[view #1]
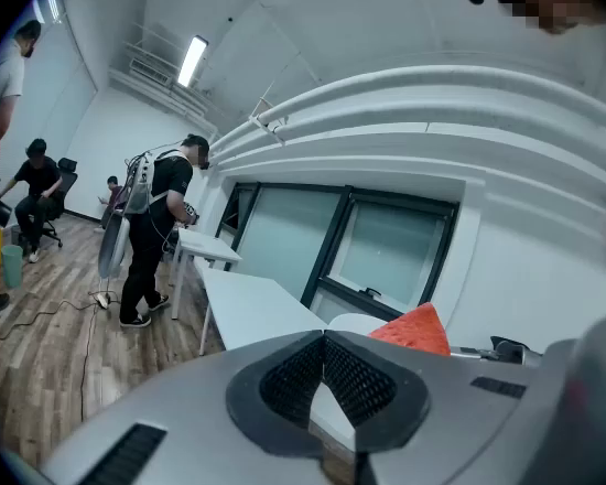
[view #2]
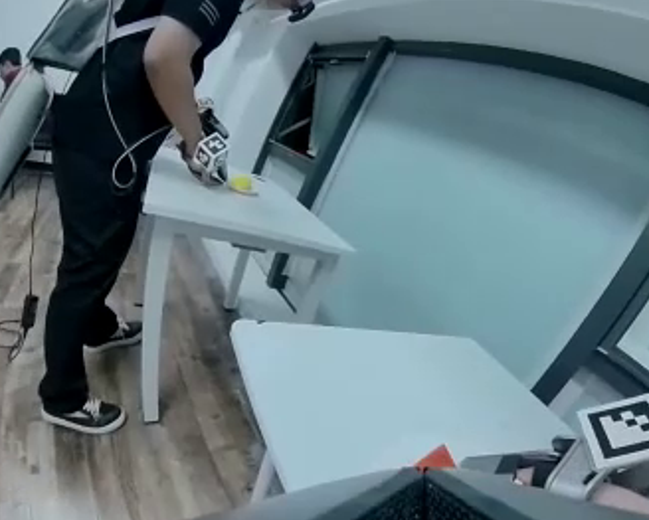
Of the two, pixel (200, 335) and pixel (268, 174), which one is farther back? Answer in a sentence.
From the camera's viewpoint, the farther of pixel (200, 335) and pixel (268, 174) is pixel (268, 174).
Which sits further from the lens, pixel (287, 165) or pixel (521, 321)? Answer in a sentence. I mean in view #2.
When pixel (521, 321) and pixel (287, 165) are compared by camera distance, the farther is pixel (287, 165).
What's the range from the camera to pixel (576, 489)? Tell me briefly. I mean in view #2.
Pixel (576, 489) is at a depth of 0.11 meters.
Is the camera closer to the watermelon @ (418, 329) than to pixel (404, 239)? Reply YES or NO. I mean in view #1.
YES
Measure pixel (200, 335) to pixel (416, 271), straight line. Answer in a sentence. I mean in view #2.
Taking depth into account, pixel (200, 335) and pixel (416, 271) are 1.08 meters apart.
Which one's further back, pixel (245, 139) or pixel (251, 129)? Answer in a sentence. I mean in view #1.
Of pixel (245, 139) and pixel (251, 129), the camera is farther from pixel (245, 139).
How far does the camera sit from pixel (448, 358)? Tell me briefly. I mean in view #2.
The range from the camera to pixel (448, 358) is 0.53 meters.
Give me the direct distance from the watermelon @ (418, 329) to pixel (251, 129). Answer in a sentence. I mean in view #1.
A straight line from the watermelon @ (418, 329) to pixel (251, 129) would be 1.85 meters long.
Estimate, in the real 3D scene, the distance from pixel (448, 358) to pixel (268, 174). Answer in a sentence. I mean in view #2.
Measured point to point, pixel (448, 358) and pixel (268, 174) are 2.24 meters apart.
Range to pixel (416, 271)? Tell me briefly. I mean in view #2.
Along the camera's viewing axis, pixel (416, 271) is 1.21 meters out.
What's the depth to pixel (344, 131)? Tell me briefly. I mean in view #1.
The depth at pixel (344, 131) is 1.11 meters.
